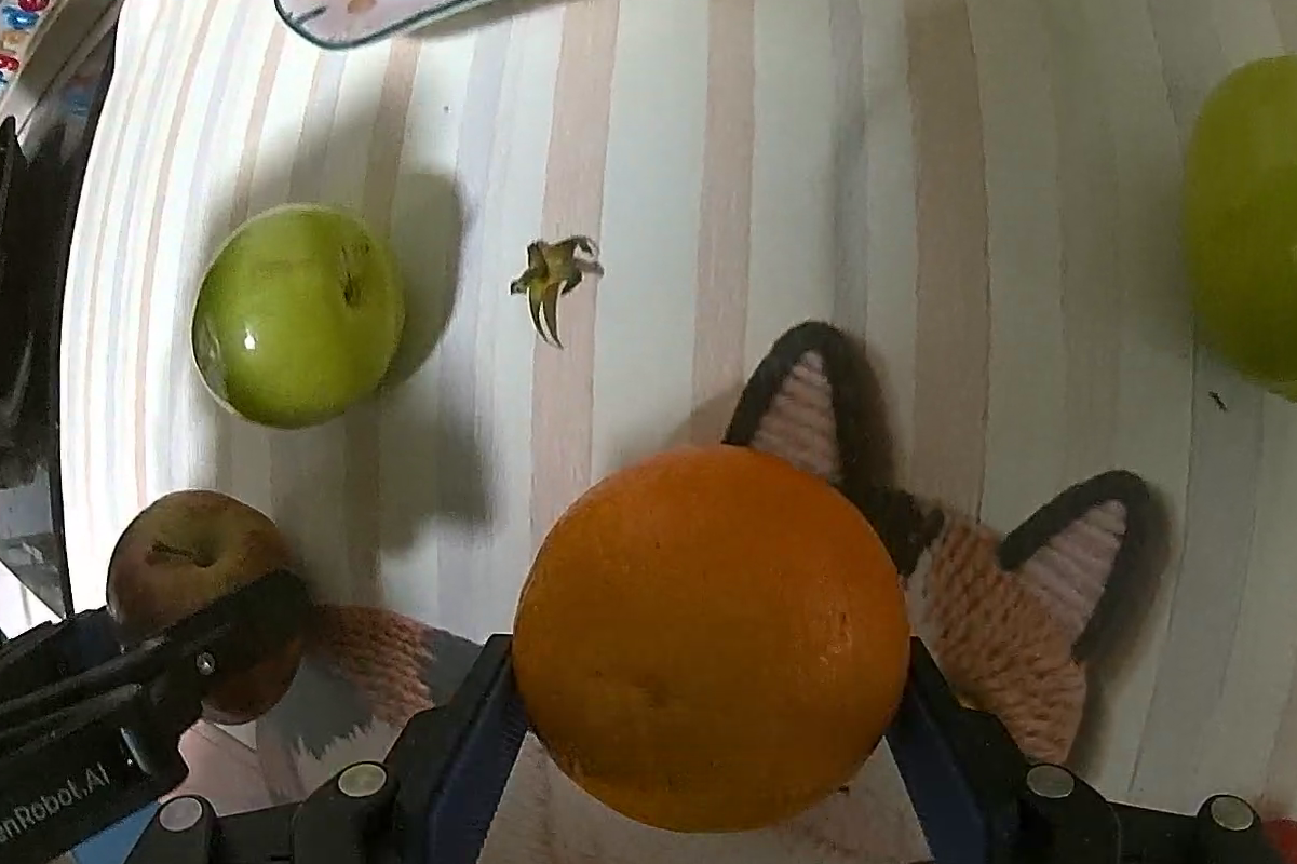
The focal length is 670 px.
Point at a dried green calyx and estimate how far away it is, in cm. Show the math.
Pixel: (552, 278)
Endpoints: (531, 321), (578, 236)
Size in the image = √((578 − 531)² + (321 − 236)²) = 97 px
Actual size ≈ 2.2 cm
Distance = focal length × actual size / size in the image = 670 × 2.2 / 97 = 15.2 cm
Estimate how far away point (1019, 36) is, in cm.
10.6
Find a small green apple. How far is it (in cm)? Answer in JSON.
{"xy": [298, 315], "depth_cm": 11.7}
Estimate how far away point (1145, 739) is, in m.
0.110
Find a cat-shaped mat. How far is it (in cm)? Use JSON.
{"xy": [989, 618], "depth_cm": 12.0}
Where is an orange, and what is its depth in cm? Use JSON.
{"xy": [714, 639], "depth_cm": 8.6}
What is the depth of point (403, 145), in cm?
15.4
